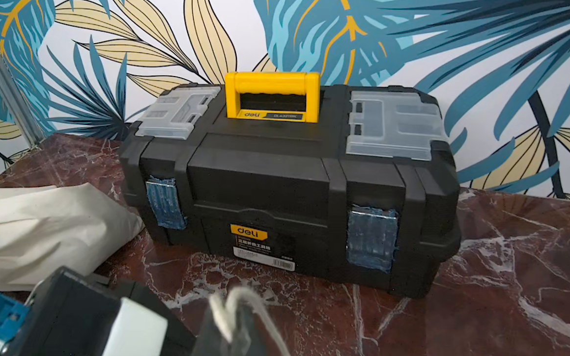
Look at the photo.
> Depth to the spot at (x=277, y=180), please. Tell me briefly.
Somewhere near 378 millimeters.
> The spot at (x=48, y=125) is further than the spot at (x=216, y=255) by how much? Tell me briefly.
About 268 millimeters further away.
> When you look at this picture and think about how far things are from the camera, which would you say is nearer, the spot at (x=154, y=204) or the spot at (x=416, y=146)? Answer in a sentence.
That's the spot at (x=416, y=146).
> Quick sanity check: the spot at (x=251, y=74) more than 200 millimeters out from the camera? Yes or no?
Yes.
